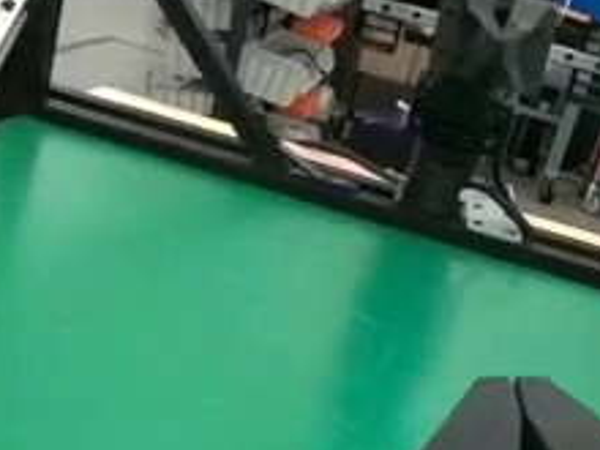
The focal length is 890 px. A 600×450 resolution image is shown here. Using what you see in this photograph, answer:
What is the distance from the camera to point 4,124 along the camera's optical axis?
2.425 ft

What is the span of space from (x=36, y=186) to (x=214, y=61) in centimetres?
18.1

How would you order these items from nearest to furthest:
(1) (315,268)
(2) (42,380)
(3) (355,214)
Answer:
(2) (42,380), (1) (315,268), (3) (355,214)

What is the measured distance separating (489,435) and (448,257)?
2.038 feet

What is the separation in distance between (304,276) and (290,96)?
212.8 cm

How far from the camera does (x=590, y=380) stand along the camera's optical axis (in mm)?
543

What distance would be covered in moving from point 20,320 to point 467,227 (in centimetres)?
38.9

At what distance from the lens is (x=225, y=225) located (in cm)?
64.3

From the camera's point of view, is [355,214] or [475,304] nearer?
[475,304]

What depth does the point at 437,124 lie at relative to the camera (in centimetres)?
72.3

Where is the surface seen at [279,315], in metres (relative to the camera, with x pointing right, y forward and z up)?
(-0.010, 0.530, -0.054)

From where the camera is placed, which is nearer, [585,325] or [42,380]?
[42,380]

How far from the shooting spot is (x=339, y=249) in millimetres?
659

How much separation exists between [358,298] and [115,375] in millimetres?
197

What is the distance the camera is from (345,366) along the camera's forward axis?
0.485 meters

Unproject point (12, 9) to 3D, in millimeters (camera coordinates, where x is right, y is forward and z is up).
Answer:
(-217, 724, 165)

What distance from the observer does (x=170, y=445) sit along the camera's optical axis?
385 millimetres

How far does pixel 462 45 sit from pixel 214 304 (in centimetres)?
21.3

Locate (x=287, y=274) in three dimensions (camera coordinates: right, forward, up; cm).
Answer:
(-0.6, 59.0, -3.3)

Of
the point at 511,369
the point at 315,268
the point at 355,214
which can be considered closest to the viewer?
the point at 511,369

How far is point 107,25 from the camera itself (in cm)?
357.5

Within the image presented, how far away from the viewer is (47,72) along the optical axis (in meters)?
0.768

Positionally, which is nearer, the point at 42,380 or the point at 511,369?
the point at 42,380
